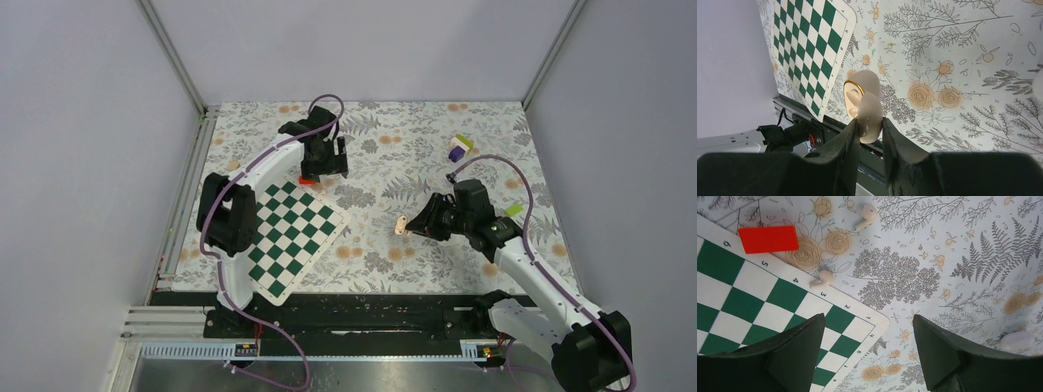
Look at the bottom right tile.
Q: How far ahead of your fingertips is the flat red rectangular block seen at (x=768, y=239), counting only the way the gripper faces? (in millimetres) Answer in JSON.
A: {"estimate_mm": 73}
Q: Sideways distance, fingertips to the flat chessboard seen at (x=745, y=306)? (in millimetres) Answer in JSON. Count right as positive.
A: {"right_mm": -150}
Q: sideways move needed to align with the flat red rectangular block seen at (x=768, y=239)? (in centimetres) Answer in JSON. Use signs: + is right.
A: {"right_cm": -10.0}
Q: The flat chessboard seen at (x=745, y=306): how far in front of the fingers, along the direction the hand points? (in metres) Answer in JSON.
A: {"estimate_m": 0.044}
